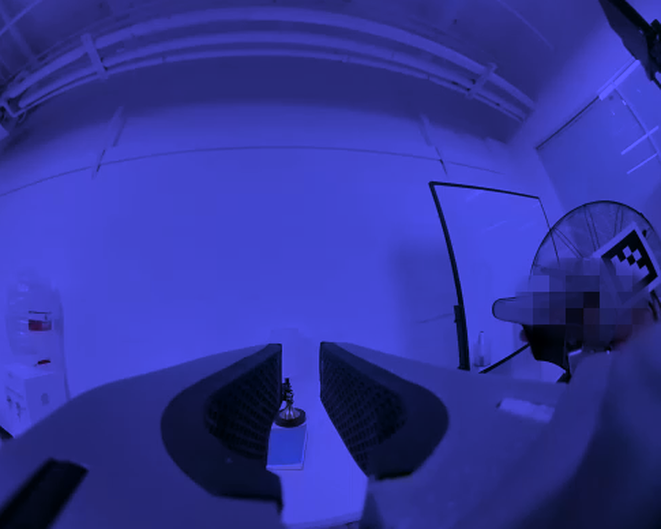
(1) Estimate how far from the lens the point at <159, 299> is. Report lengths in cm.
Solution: 83 cm.
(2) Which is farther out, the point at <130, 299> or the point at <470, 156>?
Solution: The point at <470, 156>.
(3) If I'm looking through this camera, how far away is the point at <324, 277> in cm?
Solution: 104 cm.
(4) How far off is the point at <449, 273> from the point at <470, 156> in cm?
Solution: 124 cm.
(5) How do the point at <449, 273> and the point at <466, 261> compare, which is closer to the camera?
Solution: The point at <466, 261>.
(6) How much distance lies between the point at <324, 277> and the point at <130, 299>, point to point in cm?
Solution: 105 cm.
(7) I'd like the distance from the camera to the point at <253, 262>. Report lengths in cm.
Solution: 99 cm.
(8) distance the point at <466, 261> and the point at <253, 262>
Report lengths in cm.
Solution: 101 cm.
